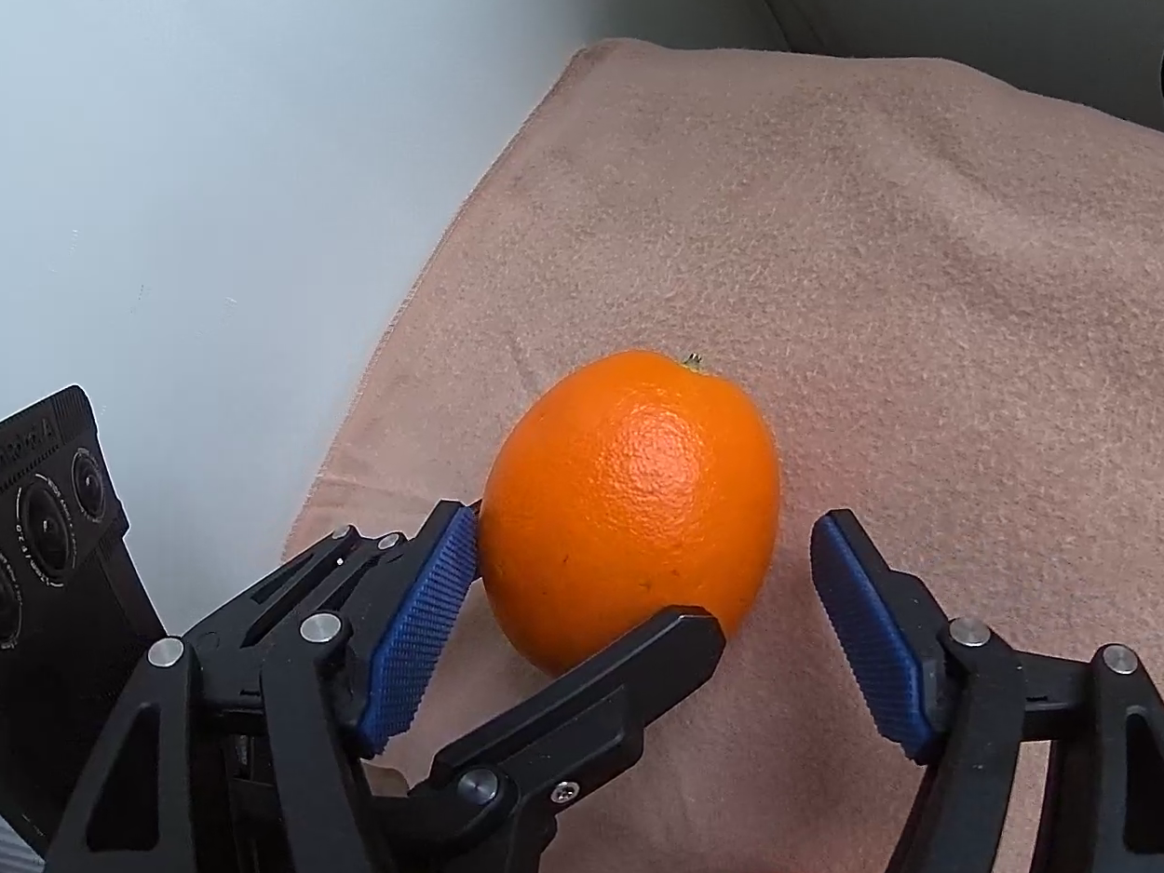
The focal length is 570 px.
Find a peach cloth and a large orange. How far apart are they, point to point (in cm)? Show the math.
Peach cloth: at (1077, 355), depth ≈ 10.4 cm
Large orange: at (632, 494), depth ≈ 9.6 cm
Difference in the image plane ≈ 10.5 cm
Depth difference = 10.4 - 9.6 = 0.8 cm
Total distance = √(difference in the image plane² + depth difference²) = √(10.5² + 0.8²) = 10.5 cm
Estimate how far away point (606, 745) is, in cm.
7.2
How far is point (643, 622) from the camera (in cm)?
8.7
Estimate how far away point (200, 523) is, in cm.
19.1
